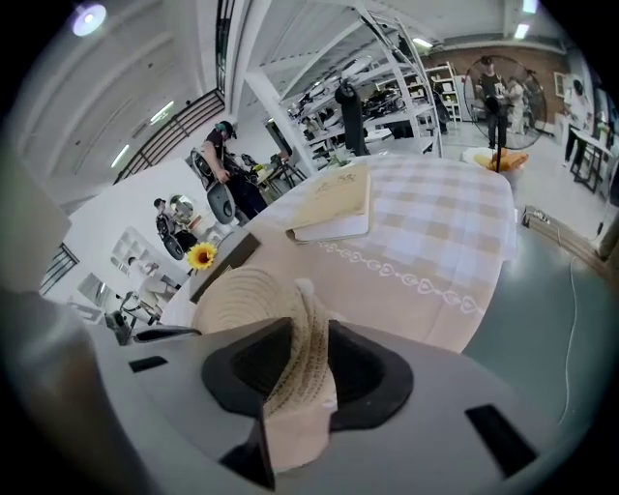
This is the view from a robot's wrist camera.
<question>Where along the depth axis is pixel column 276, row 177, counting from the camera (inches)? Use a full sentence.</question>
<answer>The distance between the lens and pixel column 276, row 177 is 134.1 in.</answer>
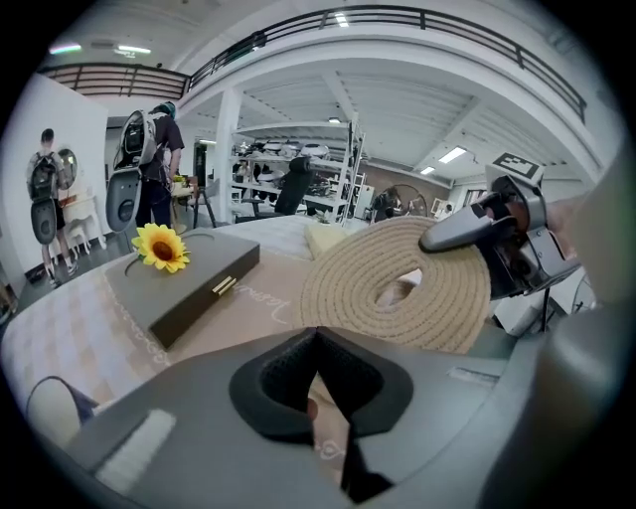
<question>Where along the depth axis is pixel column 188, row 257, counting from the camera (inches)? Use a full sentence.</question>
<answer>The distance between the lens and pixel column 188, row 257 is 8.0 in.</answer>
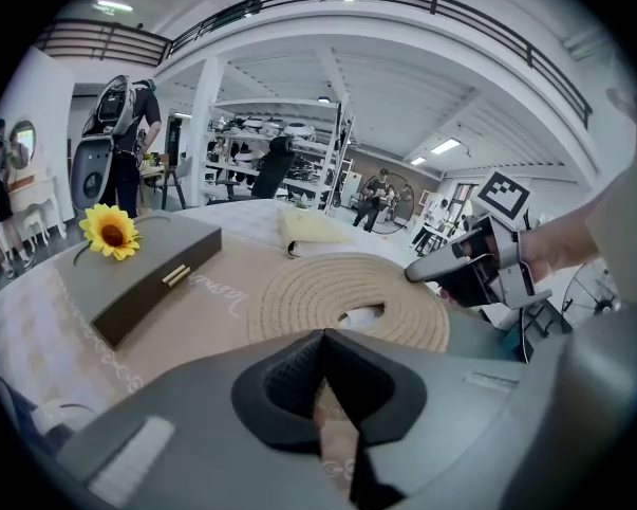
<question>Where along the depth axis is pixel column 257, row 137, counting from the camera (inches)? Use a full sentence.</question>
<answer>The distance between the lens and pixel column 257, row 137 is 58.4 in.</answer>
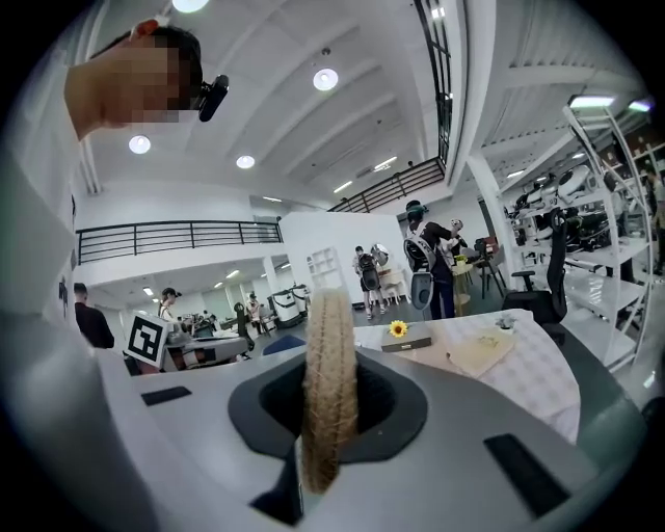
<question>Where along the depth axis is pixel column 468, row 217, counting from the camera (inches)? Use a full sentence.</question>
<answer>The distance between the lens and pixel column 468, row 217 is 169.7 in.</answer>
